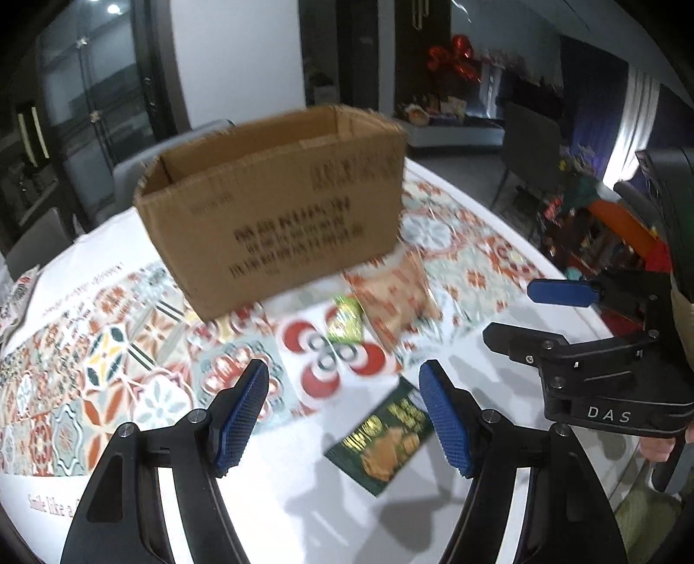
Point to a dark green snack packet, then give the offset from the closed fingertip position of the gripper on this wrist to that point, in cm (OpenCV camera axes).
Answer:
(384, 438), offset (3.0, 7.0, 4.3)

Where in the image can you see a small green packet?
[345, 320]

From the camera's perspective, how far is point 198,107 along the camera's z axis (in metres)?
0.881

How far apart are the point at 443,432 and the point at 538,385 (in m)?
0.192

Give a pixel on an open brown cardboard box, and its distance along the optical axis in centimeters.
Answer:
(273, 212), 19.9 centimeters

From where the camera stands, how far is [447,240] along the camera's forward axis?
329 mm

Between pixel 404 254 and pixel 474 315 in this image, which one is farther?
pixel 404 254

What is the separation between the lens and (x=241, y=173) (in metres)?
0.163

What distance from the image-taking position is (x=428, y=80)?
183.8 cm

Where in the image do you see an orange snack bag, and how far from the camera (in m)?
(397,299), 0.221 m

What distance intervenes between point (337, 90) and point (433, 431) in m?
3.720

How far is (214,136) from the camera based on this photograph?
0.785 ft

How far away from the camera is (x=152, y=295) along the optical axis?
0.937 feet

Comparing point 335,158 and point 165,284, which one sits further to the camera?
point 165,284

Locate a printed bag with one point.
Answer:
[15,294]

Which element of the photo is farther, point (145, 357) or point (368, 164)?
point (145, 357)

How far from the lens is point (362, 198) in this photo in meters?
0.229

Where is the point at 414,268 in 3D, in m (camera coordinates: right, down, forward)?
(0.066, -0.025, 0.243)

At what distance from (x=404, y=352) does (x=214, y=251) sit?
185mm

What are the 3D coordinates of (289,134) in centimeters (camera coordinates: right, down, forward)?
(-6.6, -19.7, 28.0)

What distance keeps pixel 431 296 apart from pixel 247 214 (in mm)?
192

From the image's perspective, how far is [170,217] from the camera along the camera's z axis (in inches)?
6.20
